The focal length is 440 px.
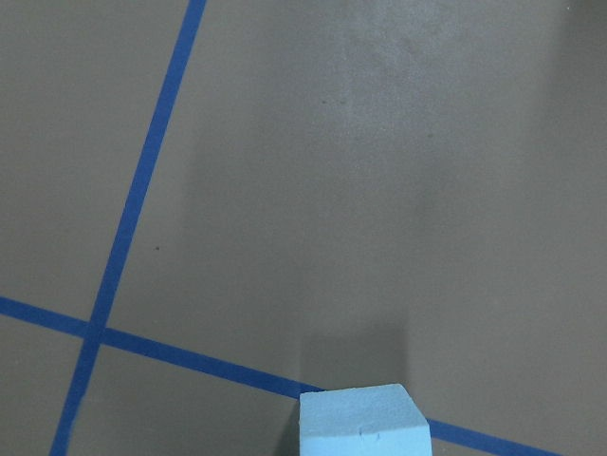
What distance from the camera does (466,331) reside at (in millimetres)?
258

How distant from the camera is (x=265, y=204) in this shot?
25.8 cm

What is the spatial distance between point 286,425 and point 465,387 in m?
0.107

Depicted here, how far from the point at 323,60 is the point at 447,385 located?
0.205 metres

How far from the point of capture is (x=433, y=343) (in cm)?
25.8

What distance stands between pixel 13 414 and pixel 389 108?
0.933 feet

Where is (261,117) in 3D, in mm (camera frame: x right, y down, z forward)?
(-25, -65, 260)

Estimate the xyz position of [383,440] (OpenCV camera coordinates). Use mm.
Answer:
(35, 92, 189)

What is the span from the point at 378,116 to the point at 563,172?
0.115 meters

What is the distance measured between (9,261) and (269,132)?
0.559 feet

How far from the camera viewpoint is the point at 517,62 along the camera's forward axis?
26.1 centimetres

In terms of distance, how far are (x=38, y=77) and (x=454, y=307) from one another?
0.282 metres

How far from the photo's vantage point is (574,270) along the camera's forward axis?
25.9cm

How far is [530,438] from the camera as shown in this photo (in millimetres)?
257

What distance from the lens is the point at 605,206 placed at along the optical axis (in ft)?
0.854

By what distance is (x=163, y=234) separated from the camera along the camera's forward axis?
0.257 m

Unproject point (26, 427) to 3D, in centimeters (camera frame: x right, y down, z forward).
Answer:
(-16.2, 11.8, 25.4)

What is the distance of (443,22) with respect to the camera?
10.29 inches
